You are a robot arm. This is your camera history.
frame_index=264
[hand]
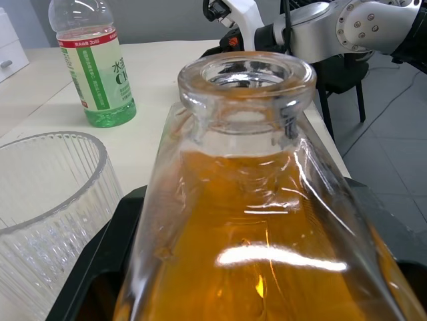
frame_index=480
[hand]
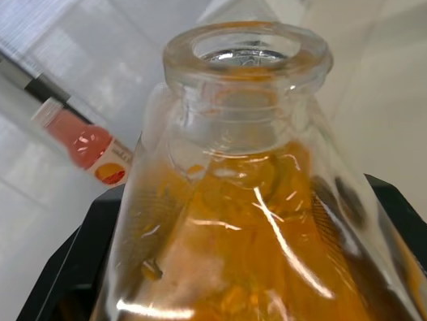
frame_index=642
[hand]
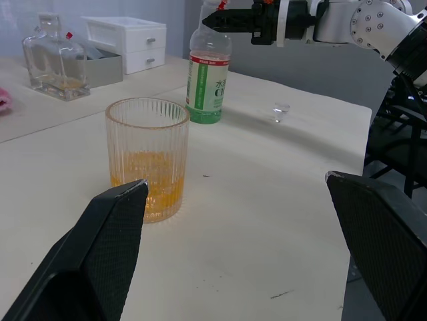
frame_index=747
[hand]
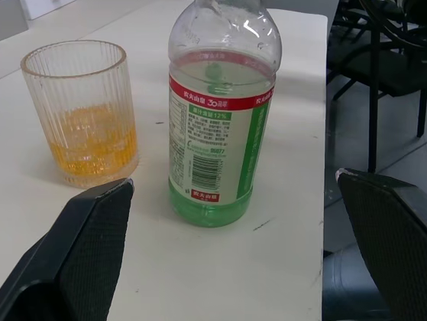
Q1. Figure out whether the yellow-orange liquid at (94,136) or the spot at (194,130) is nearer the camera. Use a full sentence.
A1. When the spot at (194,130) and the yellow-orange liquid at (94,136) are compared by distance to the camera, the closer is the spot at (194,130).

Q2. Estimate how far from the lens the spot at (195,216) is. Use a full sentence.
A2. The camera is separated from the spot at (195,216) by 20.8 centimetres.

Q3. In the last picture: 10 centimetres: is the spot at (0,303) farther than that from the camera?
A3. no

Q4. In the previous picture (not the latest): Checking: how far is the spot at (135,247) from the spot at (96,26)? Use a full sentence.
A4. From the spot at (135,247) to the spot at (96,26) it is 66.7 centimetres.

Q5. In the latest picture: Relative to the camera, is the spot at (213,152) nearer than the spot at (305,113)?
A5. yes

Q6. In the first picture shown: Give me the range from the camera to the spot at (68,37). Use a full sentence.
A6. Along the camera's viewing axis, the spot at (68,37) is 27.7 centimetres out.

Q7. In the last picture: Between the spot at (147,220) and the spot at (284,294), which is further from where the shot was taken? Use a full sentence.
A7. Of the spot at (284,294) and the spot at (147,220), the camera is farther from the spot at (147,220).

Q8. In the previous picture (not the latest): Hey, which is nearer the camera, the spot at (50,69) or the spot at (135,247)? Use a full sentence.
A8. Of the spot at (50,69) and the spot at (135,247), the camera is closer to the spot at (135,247).

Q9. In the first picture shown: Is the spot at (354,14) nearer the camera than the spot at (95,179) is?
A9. no

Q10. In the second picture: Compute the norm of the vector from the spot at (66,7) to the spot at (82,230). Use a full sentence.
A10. Measured in 3D, the distance from the spot at (66,7) to the spot at (82,230) is 75.4 centimetres.

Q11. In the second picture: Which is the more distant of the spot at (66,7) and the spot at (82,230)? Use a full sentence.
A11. Out of the spot at (66,7) and the spot at (82,230), the one further from the camera is the spot at (66,7).

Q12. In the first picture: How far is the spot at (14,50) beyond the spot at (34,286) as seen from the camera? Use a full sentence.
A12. The depth gap between the spot at (34,286) and the farther spot at (14,50) is 40.7 centimetres.

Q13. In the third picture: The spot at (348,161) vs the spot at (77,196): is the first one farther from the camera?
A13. yes

